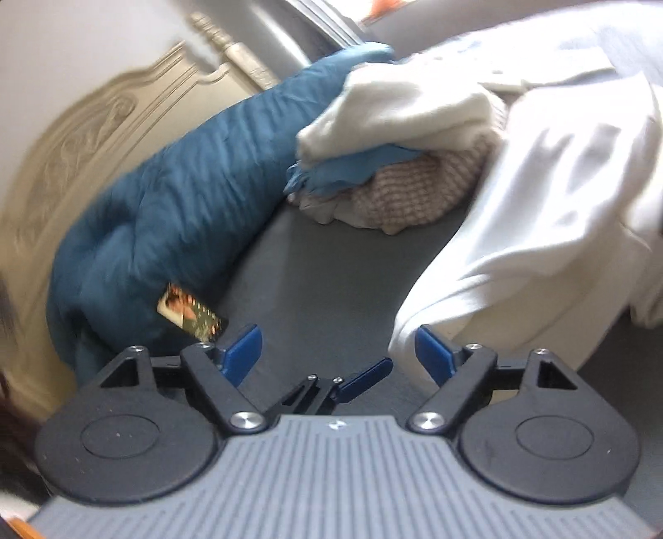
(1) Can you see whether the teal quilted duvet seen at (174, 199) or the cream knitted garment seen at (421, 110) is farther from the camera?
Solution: The teal quilted duvet lies farther out.
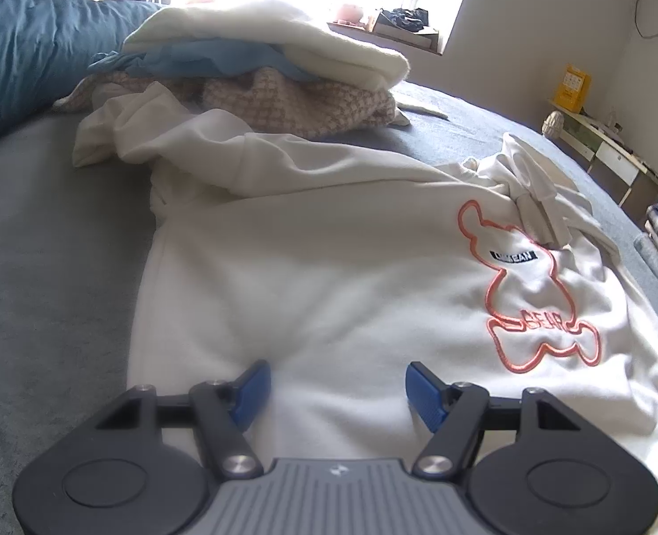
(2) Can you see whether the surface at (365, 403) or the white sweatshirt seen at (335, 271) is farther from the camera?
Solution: The white sweatshirt seen at (335, 271) lies farther out.
